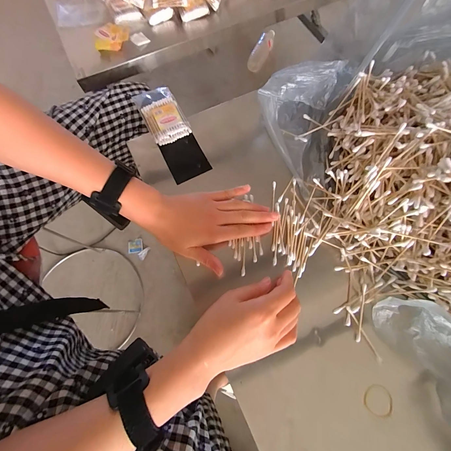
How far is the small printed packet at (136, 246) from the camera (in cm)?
84.7
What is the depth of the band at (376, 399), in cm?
29.3
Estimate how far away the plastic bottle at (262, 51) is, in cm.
108.7
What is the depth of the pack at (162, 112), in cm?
42.0
